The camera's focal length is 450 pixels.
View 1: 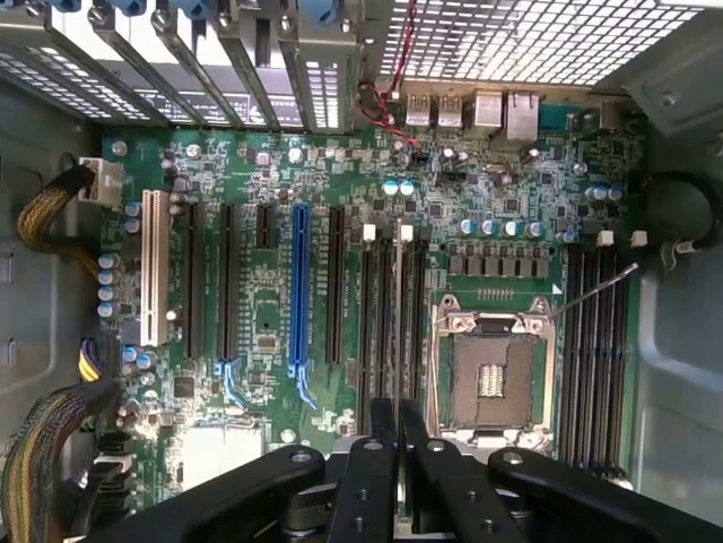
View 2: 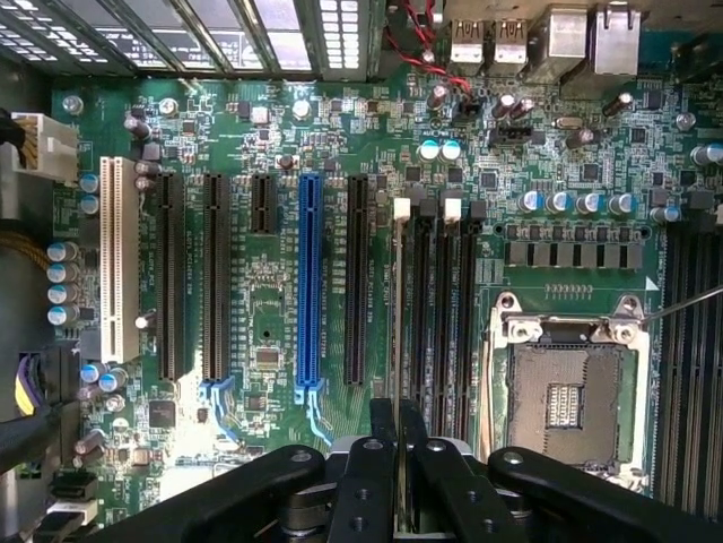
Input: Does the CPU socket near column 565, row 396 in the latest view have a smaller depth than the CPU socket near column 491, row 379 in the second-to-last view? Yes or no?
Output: yes
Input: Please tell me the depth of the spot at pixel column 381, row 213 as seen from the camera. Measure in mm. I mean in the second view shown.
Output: 197
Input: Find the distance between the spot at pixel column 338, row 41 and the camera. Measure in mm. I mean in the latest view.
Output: 158
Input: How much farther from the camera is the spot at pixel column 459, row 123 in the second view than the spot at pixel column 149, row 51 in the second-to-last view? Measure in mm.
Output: 31
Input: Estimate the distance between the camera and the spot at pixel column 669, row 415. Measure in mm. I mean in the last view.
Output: 201
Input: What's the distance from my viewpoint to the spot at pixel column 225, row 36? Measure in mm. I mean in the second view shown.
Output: 164
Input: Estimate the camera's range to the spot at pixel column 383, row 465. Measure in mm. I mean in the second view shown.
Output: 98
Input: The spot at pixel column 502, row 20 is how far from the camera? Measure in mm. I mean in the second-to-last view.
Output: 164
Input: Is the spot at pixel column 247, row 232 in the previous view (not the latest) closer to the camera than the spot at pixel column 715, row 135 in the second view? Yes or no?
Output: no
